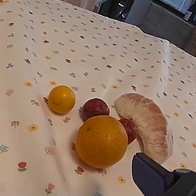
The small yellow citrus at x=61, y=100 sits 238 mm from the camera.
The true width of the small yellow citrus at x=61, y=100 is 27 mm.
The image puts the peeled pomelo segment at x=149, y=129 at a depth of 248 mm.
